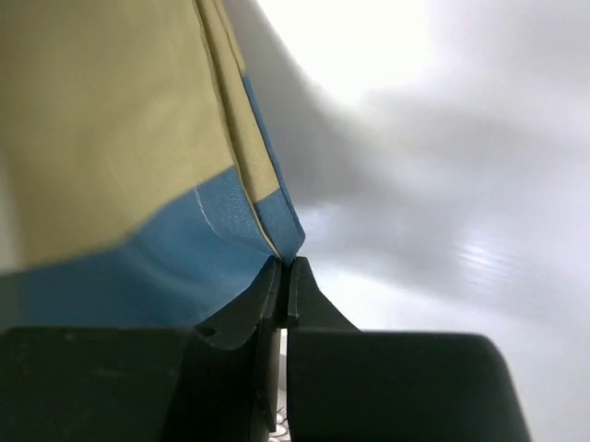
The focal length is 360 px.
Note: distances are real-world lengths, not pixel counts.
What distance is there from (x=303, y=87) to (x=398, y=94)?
0.151 ft

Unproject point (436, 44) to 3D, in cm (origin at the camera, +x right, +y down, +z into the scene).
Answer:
(5.8, -7.5, 15.5)

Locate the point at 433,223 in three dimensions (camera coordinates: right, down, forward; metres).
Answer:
(0.070, 0.003, 0.193)

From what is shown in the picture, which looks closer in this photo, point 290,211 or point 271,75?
point 290,211

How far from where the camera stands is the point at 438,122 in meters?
0.169

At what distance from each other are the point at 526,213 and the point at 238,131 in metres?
0.147

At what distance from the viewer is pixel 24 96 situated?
0.201m

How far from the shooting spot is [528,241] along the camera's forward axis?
0.610 ft

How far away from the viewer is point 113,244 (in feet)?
0.773

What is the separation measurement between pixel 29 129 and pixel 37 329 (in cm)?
23.2

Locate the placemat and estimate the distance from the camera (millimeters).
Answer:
(120, 138), 205 millimeters

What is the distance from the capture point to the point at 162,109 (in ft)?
0.617

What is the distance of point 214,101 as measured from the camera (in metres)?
0.173

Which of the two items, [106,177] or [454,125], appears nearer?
[454,125]

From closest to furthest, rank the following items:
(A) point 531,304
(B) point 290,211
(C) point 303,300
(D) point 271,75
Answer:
(C) point 303,300 → (B) point 290,211 → (D) point 271,75 → (A) point 531,304

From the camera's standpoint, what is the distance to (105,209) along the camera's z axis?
22.8 cm

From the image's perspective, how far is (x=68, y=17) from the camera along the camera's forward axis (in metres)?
0.178

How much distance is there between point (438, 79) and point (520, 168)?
0.189ft
